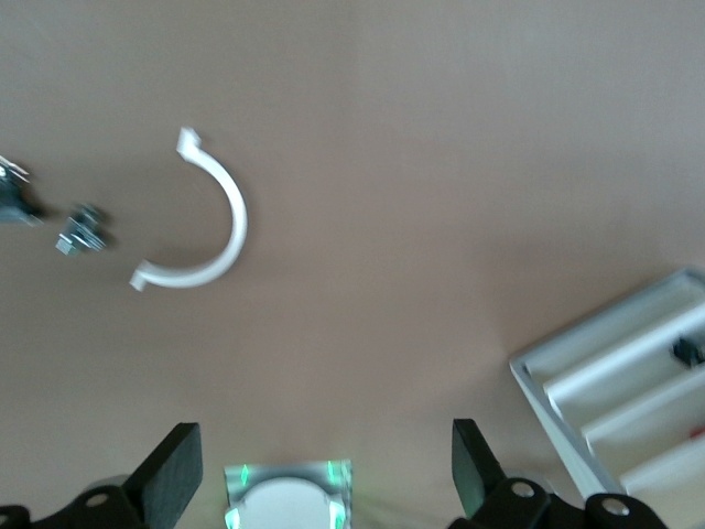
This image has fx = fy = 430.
more remote of the spot at (588, 342) and the spot at (184, 195):
the spot at (588, 342)
more remote of the spot at (331, 65) and the spot at (34, 494):
the spot at (34, 494)
more remote of the spot at (282, 500) and the spot at (611, 66):
the spot at (282, 500)
the spot at (440, 302) depth (from camera):
56.9 cm
